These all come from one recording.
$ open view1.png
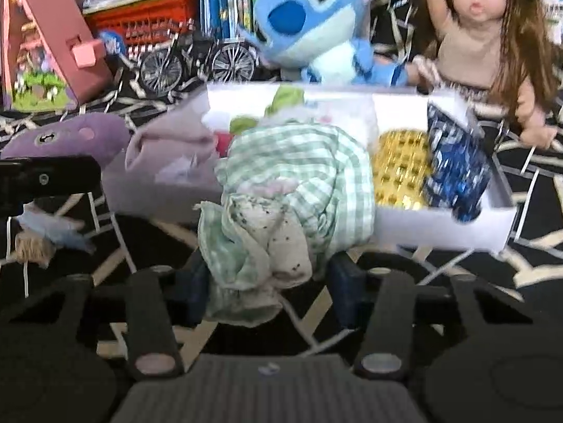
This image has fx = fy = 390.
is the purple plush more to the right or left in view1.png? left
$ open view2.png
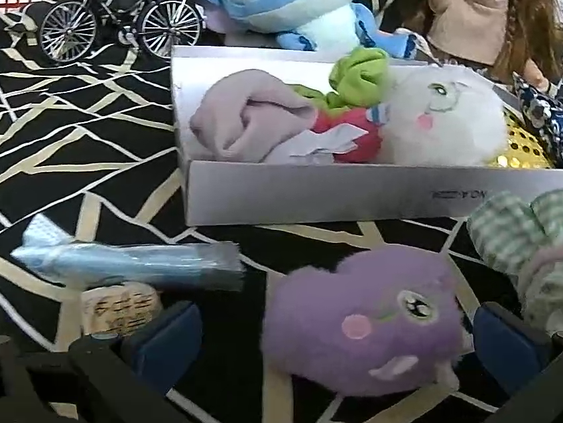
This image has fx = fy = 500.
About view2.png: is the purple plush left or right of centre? right
